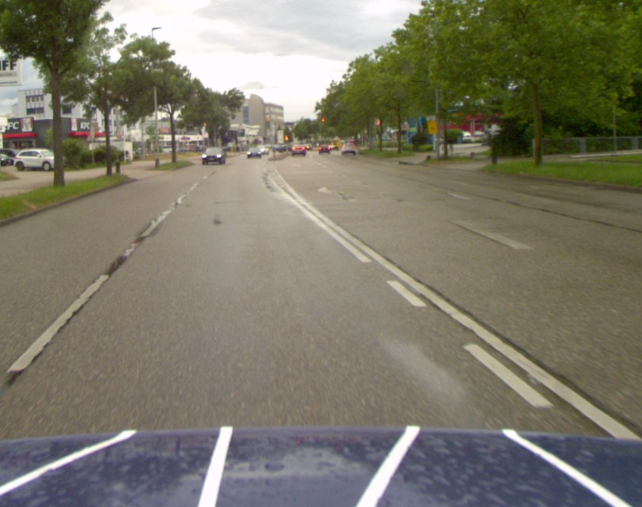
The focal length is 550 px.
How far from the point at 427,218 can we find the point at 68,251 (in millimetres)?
7338

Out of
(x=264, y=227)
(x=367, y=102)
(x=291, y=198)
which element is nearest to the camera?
(x=264, y=227)

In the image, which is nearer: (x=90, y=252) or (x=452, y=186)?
(x=90, y=252)

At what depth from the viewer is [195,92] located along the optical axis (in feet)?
146

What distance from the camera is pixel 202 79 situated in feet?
142

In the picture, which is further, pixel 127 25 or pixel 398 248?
pixel 127 25

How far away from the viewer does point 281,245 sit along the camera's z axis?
9.24 m

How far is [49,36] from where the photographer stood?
15154mm

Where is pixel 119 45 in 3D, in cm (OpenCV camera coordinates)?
(-937, -946, 2323)

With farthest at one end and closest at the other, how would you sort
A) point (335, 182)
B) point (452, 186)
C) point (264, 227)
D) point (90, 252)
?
point (335, 182)
point (452, 186)
point (264, 227)
point (90, 252)

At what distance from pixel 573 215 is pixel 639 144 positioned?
2962 centimetres

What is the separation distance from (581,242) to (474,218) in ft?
9.73

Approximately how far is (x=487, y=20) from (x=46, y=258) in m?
21.7

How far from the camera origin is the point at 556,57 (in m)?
23.6

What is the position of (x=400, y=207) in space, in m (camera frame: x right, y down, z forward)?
(1.84, -1.20, 14.37)

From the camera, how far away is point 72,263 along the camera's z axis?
7.93 meters

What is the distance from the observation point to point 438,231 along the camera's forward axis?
1073 cm

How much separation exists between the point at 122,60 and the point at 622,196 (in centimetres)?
1885

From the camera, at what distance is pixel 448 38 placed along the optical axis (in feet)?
79.1

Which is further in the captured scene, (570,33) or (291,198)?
(570,33)

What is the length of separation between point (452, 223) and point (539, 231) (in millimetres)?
1634

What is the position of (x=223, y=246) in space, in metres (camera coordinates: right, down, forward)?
(-1.66, -0.11, 8.98)

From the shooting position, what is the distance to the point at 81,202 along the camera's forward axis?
53.0ft
